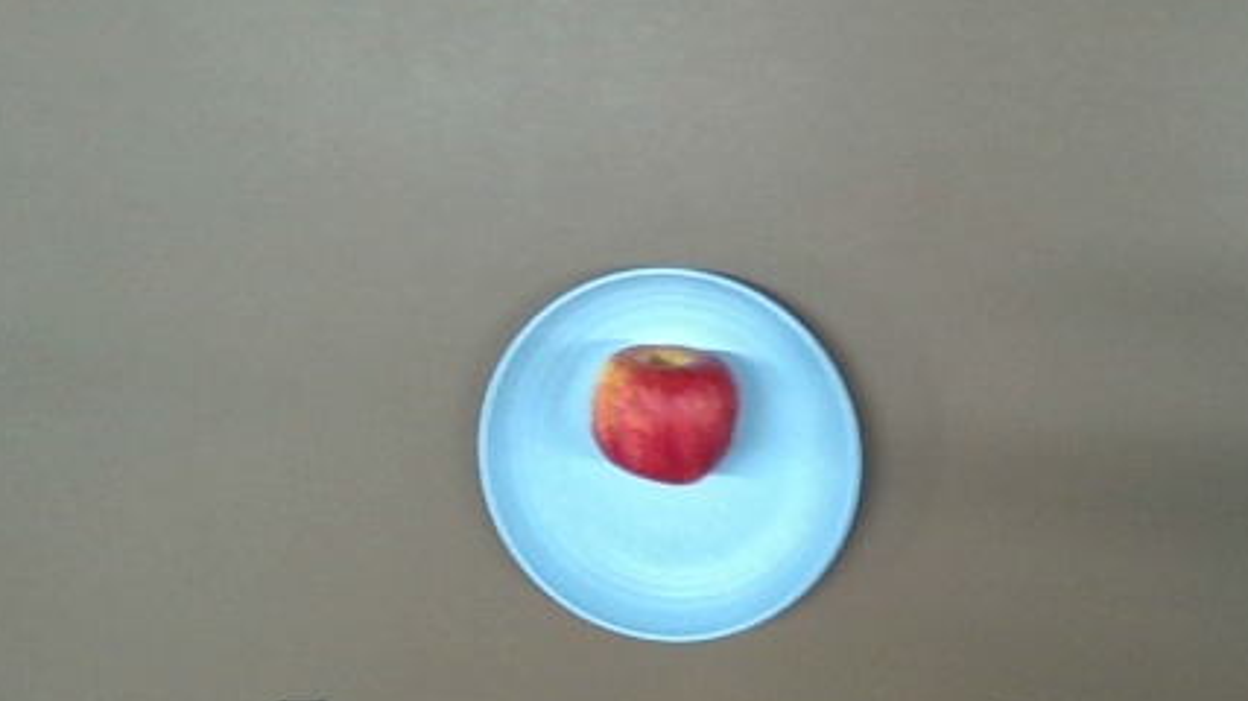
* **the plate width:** 201 millimeters.
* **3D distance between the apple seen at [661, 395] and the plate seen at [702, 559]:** 120 millimeters.
